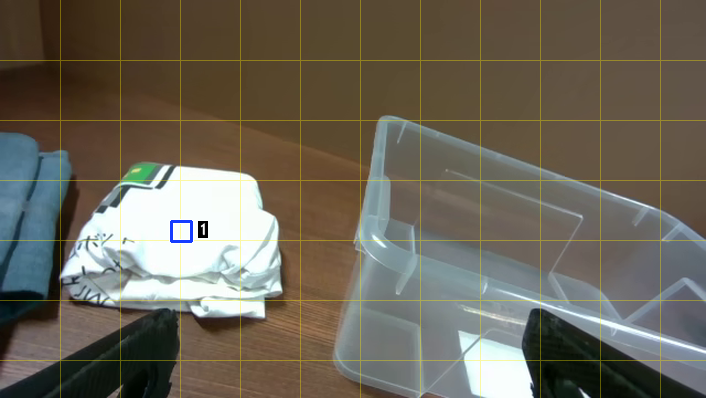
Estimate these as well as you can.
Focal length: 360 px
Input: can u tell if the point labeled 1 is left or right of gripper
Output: Left
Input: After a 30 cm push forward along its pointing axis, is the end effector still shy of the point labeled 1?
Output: No
